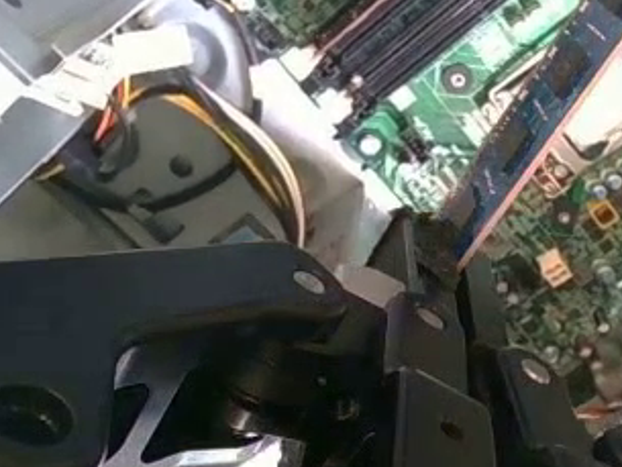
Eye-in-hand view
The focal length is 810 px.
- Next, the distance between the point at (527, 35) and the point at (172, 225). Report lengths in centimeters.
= 17.1
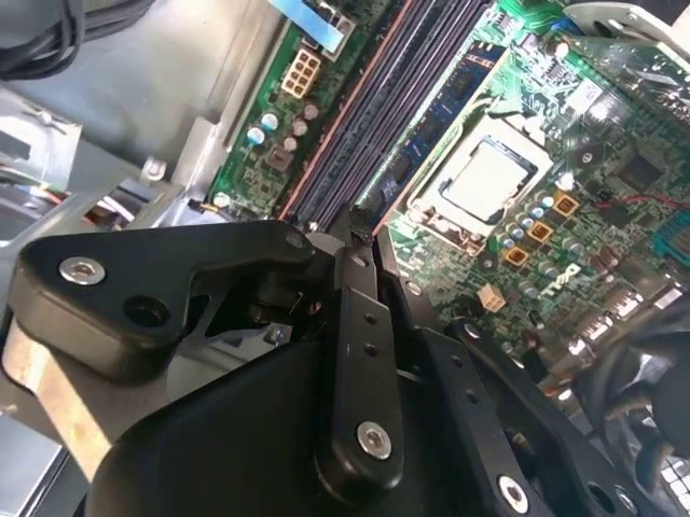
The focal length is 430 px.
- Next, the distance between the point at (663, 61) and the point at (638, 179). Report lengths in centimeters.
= 10.5
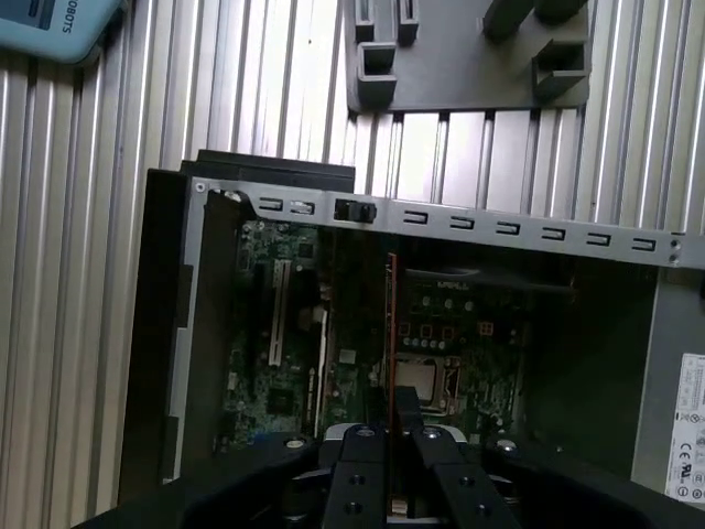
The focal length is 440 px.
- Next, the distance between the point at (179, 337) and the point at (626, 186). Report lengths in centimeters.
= 37.6
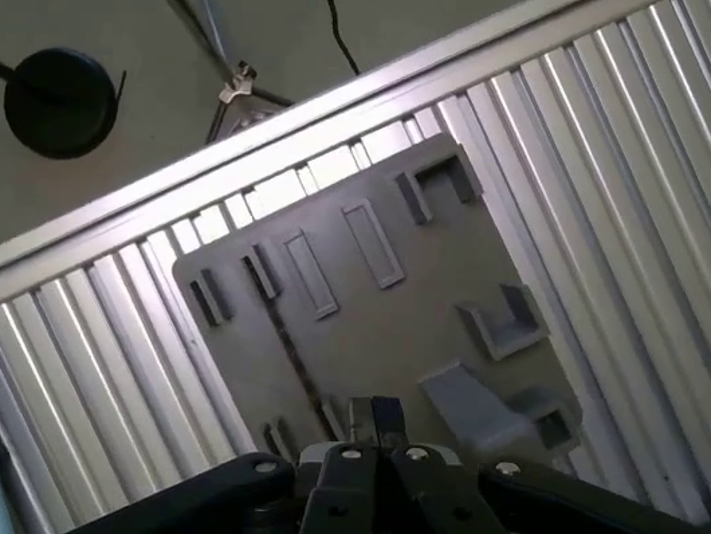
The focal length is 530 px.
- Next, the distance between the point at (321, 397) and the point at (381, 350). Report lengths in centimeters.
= 5.0
